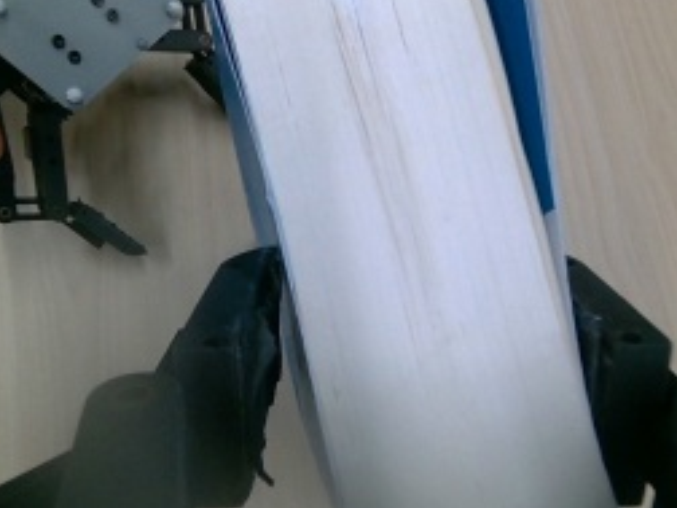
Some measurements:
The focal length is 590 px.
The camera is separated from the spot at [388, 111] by 0.08m.
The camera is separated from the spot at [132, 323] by 0.31m.
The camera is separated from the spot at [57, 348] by 0.30m.
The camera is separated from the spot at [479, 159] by 0.08m.
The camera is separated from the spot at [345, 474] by 0.08m.
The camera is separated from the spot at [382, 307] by 0.08m.
